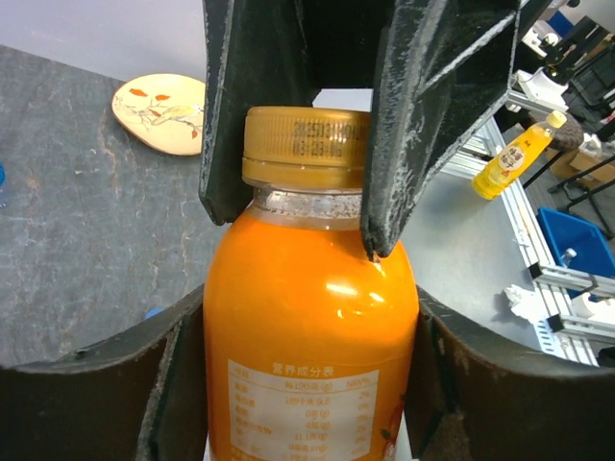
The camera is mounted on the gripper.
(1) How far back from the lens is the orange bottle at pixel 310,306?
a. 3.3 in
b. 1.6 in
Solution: a.
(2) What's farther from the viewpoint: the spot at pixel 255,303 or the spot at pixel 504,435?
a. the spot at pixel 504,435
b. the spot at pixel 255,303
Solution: b.
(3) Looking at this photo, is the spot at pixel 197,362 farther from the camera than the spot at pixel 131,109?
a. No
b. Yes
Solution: a.
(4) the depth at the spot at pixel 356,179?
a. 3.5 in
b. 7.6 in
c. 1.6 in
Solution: a.
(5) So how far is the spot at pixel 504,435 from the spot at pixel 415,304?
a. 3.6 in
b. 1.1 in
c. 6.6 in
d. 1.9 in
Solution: d.
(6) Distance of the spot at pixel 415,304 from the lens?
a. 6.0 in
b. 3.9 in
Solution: b.
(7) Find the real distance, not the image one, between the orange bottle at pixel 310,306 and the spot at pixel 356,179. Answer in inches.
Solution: 1.2 in
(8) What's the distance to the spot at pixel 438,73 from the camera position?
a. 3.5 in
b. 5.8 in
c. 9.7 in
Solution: a.
